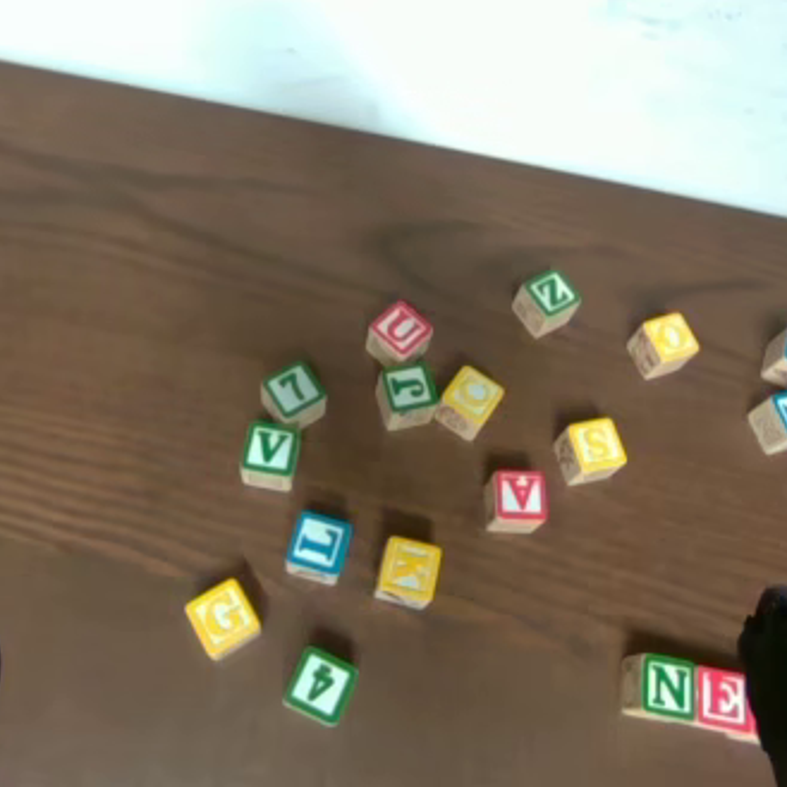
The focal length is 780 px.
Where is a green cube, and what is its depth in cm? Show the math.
Position in the image: (324, 685)
Endpoints: (307, 717), (335, 656)
Size in the image = sqrt((335 - 307)^2 + (717 - 656)^2) = 67 px
Real size ≈ 3.2 cm
Distance = focal length * real size / size in the image = 780 * 3.2 / 67 = 37.3 cm
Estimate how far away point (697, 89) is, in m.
0.519
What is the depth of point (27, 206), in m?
0.548
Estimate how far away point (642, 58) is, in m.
0.504
